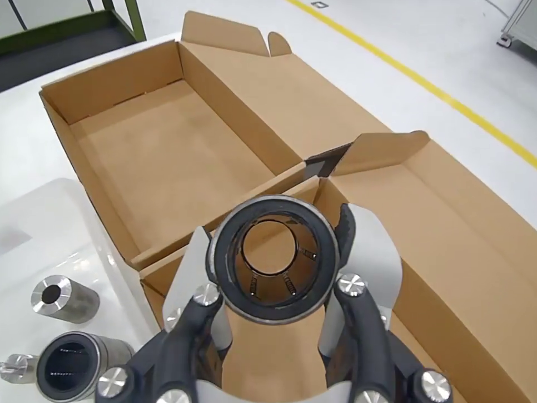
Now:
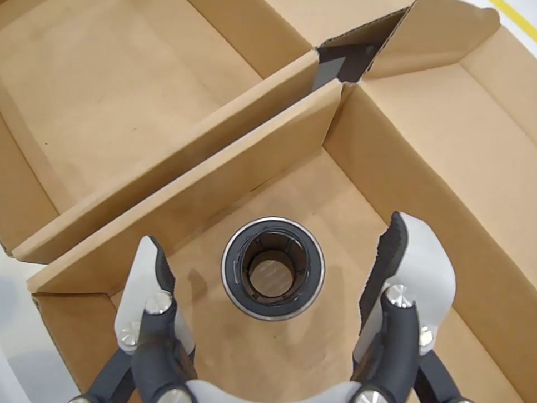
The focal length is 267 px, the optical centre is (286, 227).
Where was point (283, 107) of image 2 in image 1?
[286, 190]
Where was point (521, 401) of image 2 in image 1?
[457, 392]
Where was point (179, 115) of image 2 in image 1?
[220, 192]
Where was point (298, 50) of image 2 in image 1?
[294, 161]
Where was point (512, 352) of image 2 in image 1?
[439, 347]
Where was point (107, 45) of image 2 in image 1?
[176, 148]
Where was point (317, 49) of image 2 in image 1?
[305, 161]
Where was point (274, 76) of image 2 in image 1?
[281, 175]
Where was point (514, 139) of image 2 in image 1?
[438, 210]
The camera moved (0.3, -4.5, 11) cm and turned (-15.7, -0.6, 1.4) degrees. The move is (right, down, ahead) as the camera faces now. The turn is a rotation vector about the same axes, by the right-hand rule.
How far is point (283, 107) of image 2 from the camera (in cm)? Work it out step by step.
Match in image 1: (286, 190)
Lens distortion: small
With the camera's turn undone = (286, 190) rotated by (15.7, 0.6, -1.4) degrees = (287, 110)
Disparity in x = 287 − 283 = 4 px, too small to triangulate
Depth ≈ 17.9 cm
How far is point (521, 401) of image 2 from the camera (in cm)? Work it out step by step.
Match in image 1: (457, 392)
Lens distortion: too large to triangulate
Depth ≈ 18.7 cm
